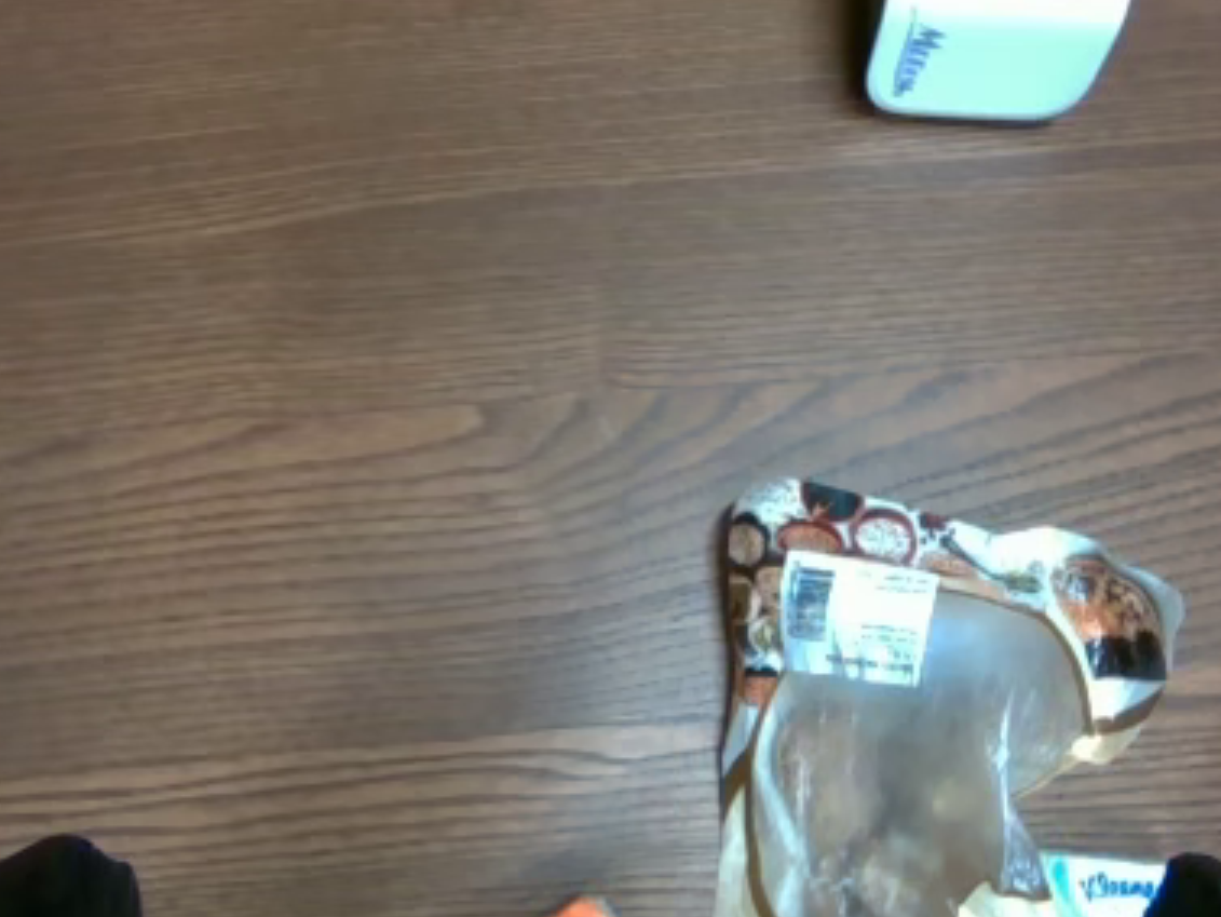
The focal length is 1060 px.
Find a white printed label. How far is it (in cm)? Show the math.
Position in the image: (856, 604)
Edges: (781, 609), (928, 629)
Size in pixels = √((928 − 781)² + (629 − 609)²) = 148 px
Actual size ≈ 4.6 cm
Depth = focal length × actual size / size in pixels = 1060 × 4.6 / 148 = 32.9 cm
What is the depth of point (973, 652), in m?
0.312
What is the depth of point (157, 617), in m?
0.374
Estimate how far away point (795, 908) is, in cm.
33.6
